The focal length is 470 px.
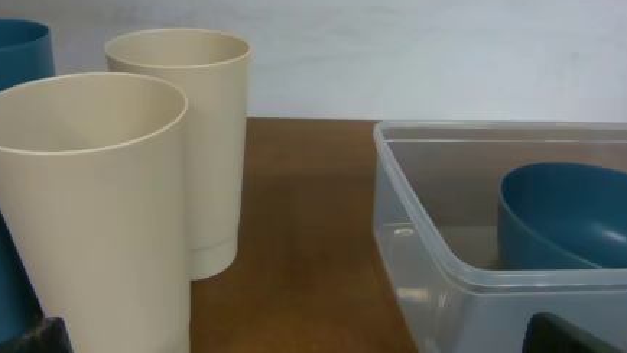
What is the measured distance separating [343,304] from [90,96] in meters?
0.216

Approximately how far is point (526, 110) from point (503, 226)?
38.5 cm

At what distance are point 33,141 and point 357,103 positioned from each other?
460mm

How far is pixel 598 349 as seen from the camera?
0.249 ft

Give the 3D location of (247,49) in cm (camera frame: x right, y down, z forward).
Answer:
(-4.3, -8.2, 30.2)

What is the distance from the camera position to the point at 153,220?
0.666 ft

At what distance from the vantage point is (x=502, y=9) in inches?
23.20

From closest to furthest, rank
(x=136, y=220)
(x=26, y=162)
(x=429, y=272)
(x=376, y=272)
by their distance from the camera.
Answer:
(x=26, y=162)
(x=136, y=220)
(x=429, y=272)
(x=376, y=272)

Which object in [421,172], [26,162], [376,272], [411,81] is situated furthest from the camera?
[411,81]

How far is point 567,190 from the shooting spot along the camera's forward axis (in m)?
0.406

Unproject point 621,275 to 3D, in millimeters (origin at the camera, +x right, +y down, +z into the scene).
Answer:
(158, 51, 243)

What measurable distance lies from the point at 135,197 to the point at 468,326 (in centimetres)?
18.3

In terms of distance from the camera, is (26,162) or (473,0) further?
(473,0)

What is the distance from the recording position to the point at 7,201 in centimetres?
18.4

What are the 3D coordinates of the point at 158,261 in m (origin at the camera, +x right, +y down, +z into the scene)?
(-0.072, 0.039, 0.216)

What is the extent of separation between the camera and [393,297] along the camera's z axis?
35.0 centimetres

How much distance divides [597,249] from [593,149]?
0.087 metres

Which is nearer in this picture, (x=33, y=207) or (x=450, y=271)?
(x=33, y=207)

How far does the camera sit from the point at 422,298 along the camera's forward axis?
293 mm

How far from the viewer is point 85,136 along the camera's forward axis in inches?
9.79

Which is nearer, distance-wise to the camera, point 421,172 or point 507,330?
point 507,330

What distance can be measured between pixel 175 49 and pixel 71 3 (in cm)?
30.1

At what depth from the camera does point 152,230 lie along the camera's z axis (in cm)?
20.5
